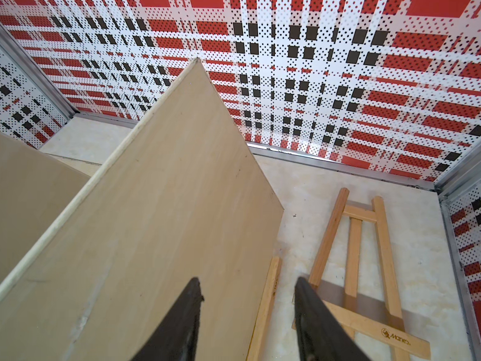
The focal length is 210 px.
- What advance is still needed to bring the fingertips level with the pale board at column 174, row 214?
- ~3.8 inches
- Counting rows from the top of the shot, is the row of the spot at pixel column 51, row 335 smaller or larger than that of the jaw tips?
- Larger
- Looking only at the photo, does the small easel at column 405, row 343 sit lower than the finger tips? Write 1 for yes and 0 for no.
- 1
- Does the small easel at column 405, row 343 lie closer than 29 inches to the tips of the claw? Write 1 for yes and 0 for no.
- 1
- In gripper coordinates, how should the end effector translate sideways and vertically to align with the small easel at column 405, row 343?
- 9.0 inches to the right, 9.7 inches down
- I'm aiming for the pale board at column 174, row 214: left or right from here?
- Left
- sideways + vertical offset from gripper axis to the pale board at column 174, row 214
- 2.7 inches to the left, 1.3 inches down
